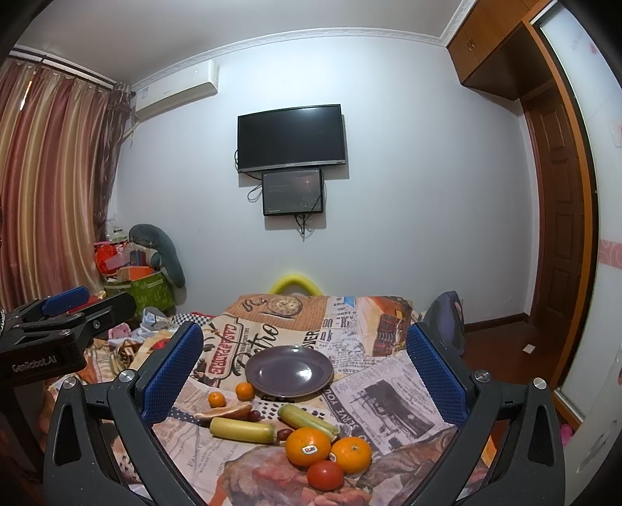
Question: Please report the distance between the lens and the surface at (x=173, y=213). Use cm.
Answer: roughly 167.3 centimeters

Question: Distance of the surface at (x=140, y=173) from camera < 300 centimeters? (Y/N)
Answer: Y

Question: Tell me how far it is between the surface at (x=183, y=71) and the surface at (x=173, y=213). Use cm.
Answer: roughly 123.6 centimeters

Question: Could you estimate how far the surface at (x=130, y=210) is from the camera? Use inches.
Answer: roughly 67.6 inches

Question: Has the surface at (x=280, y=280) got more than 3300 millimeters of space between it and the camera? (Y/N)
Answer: N

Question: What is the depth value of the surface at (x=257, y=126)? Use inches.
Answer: roughly 56.8 inches

